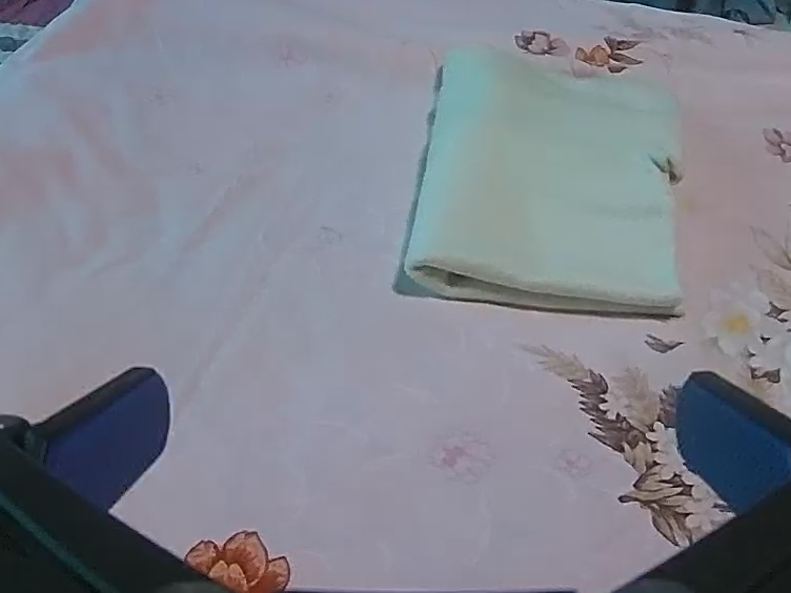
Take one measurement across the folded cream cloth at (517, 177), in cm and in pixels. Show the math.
Actual size ≈ 17.5 cm
Edges: (421, 167), (671, 195)
Apparent size = √((671 − 421)² + (195 − 167)²) = 252 px
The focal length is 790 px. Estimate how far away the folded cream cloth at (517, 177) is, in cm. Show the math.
Depth = focal length × actual size ÷ apparent size = 790 × 17.5 ÷ 252 = 54.9 cm
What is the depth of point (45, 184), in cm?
53.6
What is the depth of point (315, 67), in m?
0.692
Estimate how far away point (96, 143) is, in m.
0.579
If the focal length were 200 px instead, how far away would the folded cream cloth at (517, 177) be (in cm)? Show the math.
Depth = focal length × actual size ÷ apparent size = 200 × 17.5 ÷ 252 = 13.9 cm
